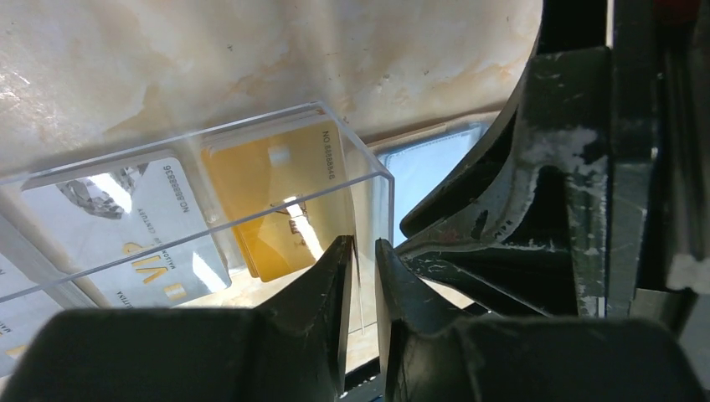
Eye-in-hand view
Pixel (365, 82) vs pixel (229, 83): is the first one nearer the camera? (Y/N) N
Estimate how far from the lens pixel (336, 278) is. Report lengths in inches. Looking through the camera, pixel (336, 278) is about 3.9 inches away.
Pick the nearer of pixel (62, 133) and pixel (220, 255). Of the two, pixel (62, 133) and pixel (220, 255), the one nearest the camera is pixel (62, 133).
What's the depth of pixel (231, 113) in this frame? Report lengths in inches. In camera coordinates, pixel (231, 113) has a depth of 6.0 inches.
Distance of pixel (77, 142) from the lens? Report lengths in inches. The distance between the lens and pixel (77, 142) is 5.3 inches.
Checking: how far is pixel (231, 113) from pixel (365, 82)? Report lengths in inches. The vector from pixel (231, 113) to pixel (365, 82) has a length of 2.4 inches.
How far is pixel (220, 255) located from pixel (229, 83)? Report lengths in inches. The actual distance between pixel (220, 255) and pixel (229, 83) is close to 3.5 inches.
